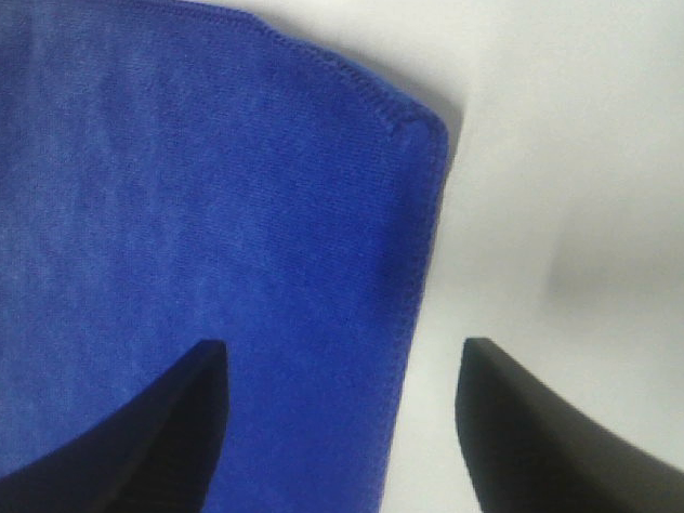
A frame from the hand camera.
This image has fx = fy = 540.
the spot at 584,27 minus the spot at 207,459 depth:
4.1 cm
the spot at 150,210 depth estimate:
20.7 cm
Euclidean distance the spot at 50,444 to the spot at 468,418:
23.4 cm
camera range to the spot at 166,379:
9.7 cm
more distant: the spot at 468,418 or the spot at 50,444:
the spot at 50,444
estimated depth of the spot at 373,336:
18.0 cm
